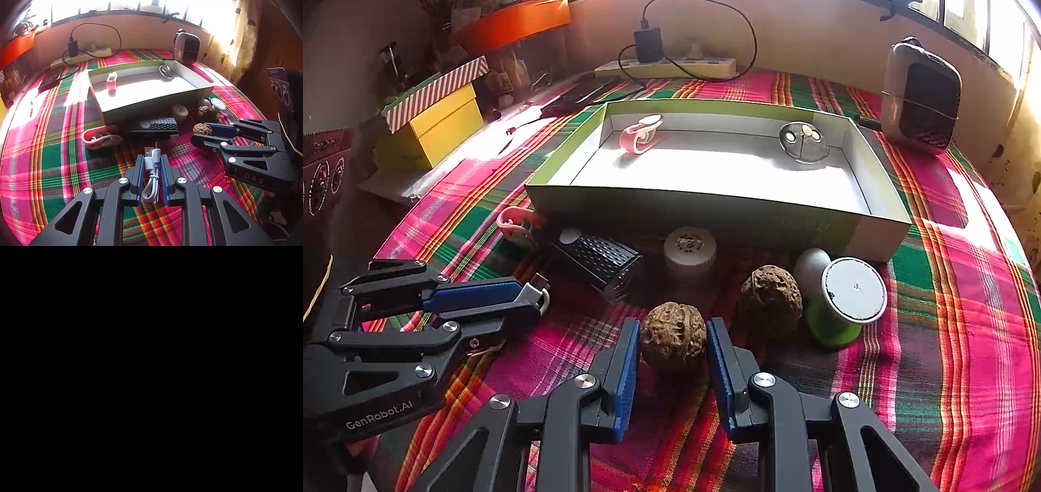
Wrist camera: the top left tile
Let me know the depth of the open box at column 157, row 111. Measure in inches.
7 in

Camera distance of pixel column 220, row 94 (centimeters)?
28 cm

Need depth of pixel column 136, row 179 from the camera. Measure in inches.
3 in

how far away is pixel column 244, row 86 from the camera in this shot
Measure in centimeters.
67 cm

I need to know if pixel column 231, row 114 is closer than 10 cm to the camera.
no

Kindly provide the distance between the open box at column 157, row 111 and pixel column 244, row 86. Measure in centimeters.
94 cm

